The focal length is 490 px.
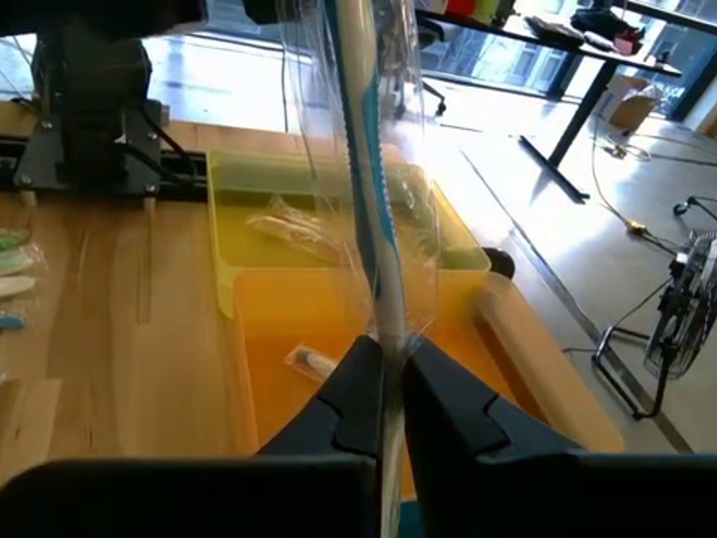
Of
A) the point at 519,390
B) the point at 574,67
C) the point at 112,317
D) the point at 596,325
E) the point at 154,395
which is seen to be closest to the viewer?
the point at 154,395

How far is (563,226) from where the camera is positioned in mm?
2565

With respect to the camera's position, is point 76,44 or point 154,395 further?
point 76,44

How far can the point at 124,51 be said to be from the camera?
0.411m

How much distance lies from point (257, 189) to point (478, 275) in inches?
9.99

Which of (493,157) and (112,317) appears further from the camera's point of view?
(493,157)

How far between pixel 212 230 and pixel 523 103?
4016 millimetres

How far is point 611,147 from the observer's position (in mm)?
3749

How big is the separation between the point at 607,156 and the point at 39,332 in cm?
394.5

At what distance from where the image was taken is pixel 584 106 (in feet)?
9.402

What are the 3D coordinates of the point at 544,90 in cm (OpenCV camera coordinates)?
(155.8, -149.6, 406.3)

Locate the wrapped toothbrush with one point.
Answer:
(377, 323)

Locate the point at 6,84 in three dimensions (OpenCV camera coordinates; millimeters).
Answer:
(-1544, -809, 2071)

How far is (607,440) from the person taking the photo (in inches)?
13.84

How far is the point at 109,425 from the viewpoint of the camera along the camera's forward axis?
312 millimetres

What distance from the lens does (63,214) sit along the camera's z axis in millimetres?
445

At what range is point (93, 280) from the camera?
1.306ft

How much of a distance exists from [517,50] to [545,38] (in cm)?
161.8
